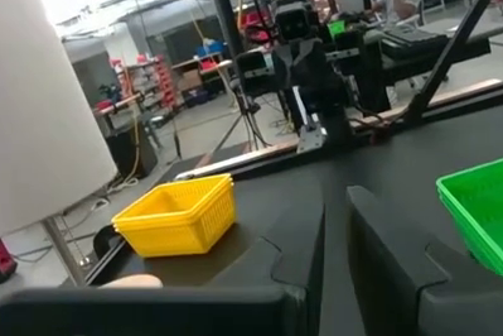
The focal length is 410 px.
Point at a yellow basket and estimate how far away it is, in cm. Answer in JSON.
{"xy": [174, 222], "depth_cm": 54.0}
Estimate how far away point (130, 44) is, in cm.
422.3
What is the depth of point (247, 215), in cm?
61.0
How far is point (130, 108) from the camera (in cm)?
404.2
